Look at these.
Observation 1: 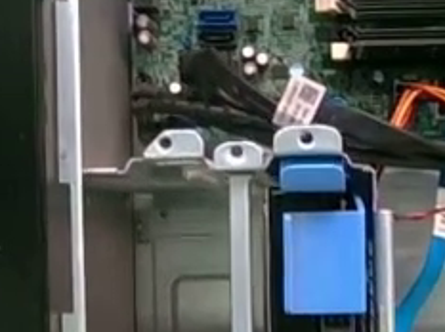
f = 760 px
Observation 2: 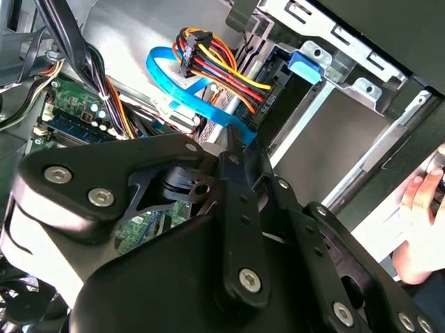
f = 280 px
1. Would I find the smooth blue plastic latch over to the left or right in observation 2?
right
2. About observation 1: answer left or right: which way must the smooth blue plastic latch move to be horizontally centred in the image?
left
